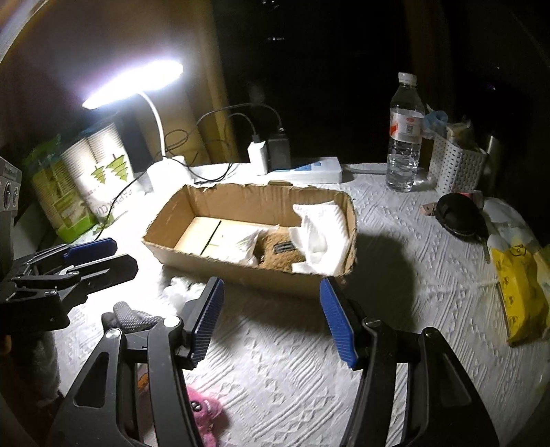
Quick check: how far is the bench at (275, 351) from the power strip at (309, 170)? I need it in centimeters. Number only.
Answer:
31.7
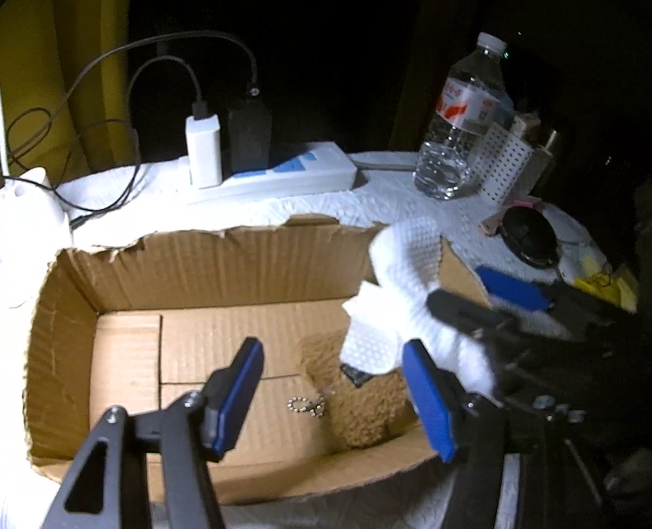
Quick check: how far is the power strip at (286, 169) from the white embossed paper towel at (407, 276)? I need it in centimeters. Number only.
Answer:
16.9
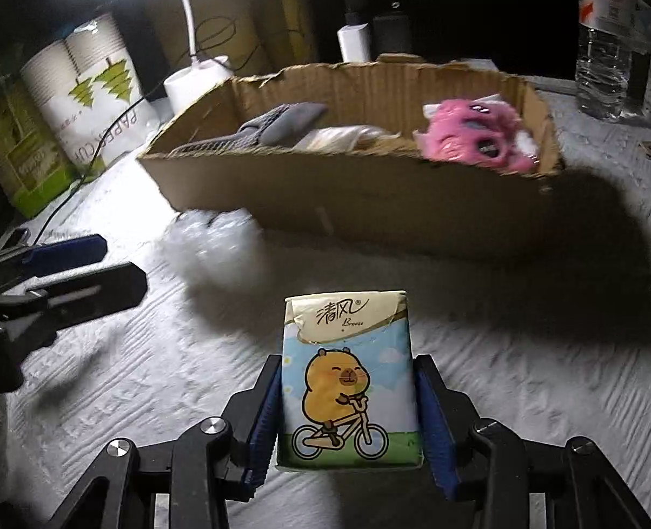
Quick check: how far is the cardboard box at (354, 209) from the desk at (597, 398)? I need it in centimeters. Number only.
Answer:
15.8
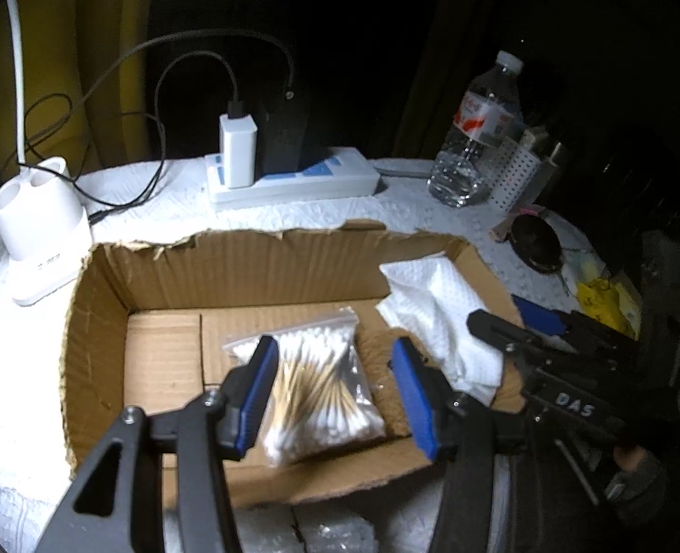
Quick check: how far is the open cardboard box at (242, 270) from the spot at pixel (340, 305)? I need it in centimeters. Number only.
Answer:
8.0
